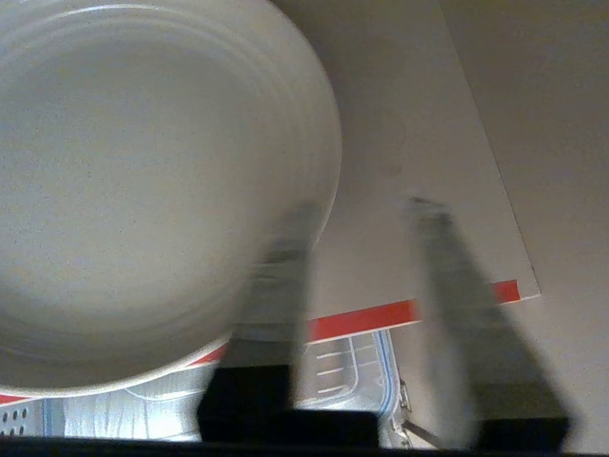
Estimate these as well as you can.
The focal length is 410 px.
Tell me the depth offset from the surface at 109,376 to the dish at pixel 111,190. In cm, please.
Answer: 4.8 centimetres.
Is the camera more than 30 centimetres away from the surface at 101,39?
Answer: No.
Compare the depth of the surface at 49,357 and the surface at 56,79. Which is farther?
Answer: The surface at 56,79.
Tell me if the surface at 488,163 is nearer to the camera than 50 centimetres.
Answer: Yes.
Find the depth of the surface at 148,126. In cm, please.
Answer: 21.2 centimetres.
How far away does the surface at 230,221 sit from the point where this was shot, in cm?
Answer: 19.8 centimetres.
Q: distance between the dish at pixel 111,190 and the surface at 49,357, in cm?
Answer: 7.8 centimetres.
